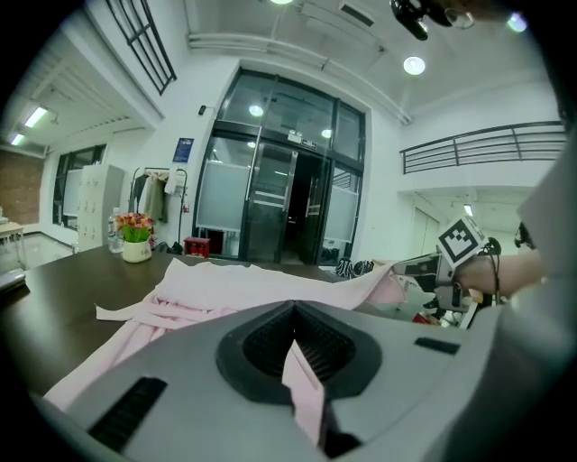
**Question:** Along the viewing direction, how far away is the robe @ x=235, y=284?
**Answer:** roughly 0.40 meters

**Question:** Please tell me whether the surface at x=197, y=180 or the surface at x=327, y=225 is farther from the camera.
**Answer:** the surface at x=327, y=225

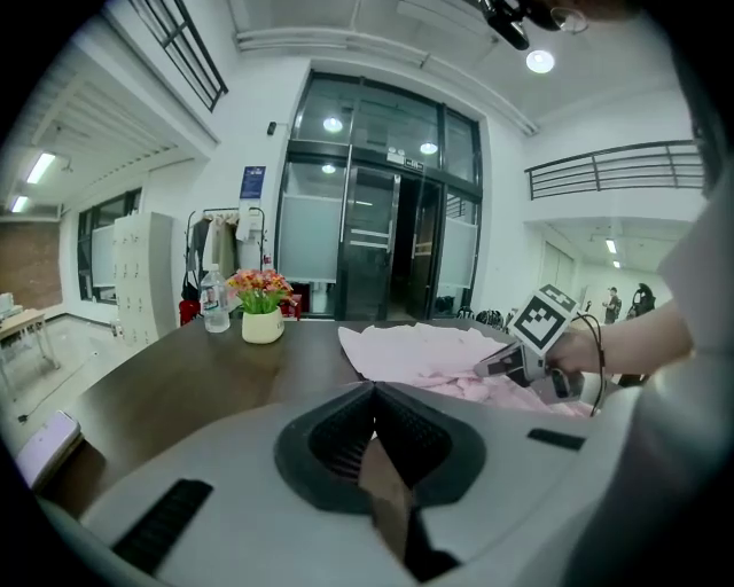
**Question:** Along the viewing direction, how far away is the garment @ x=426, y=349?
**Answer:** roughly 0.45 meters

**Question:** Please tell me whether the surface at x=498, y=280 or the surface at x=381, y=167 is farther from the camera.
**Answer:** the surface at x=498, y=280

